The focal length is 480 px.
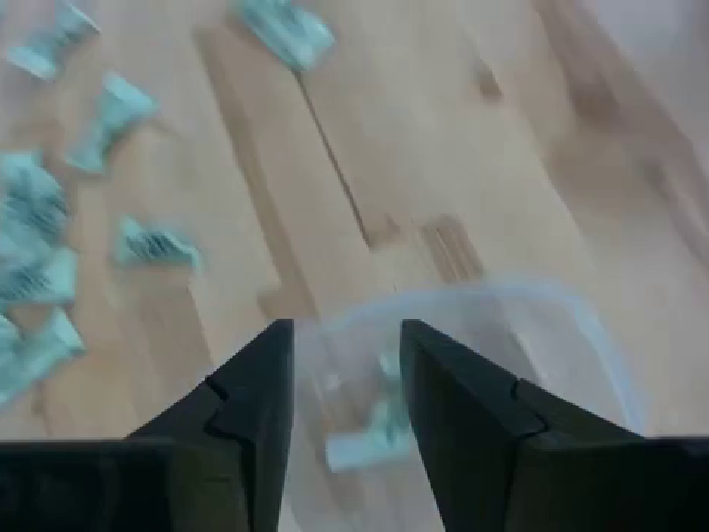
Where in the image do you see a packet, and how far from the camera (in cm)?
[368,435], 20.5 cm

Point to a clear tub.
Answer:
(582, 319)

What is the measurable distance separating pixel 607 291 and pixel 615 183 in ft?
0.16

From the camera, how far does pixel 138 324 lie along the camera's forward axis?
0.23 meters

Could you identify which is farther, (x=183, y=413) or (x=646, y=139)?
(x=646, y=139)

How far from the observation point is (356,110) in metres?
0.24

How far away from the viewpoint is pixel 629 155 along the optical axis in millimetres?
223

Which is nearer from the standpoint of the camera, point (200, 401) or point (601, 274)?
point (200, 401)

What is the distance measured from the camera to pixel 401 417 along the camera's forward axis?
0.20 meters

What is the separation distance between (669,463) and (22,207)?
288mm

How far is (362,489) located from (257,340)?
139 mm

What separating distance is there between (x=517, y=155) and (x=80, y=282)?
223 mm

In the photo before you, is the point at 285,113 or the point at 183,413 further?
the point at 285,113

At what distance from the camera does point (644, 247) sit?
0.21m

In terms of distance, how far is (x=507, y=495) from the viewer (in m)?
0.07

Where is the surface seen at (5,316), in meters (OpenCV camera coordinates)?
(-0.179, 0.026, 0.230)

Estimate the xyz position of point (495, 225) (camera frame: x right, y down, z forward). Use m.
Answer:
(0.063, -0.018, 0.222)

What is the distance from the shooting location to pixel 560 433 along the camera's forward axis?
63 mm

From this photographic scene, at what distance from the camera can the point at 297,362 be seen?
216 millimetres
